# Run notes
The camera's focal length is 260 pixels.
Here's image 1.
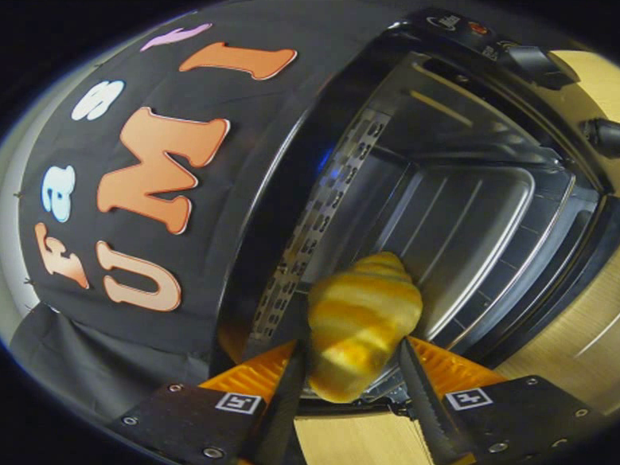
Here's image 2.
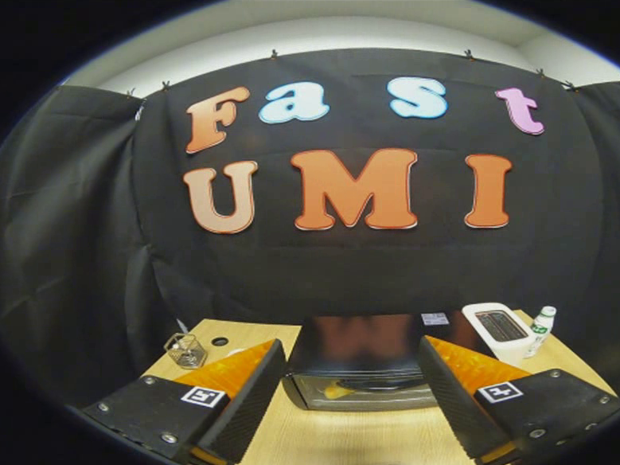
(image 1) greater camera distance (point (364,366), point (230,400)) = point (364,366)
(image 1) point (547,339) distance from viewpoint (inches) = 4.0
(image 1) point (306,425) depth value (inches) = 14.2
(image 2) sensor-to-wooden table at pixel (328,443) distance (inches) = 12.9
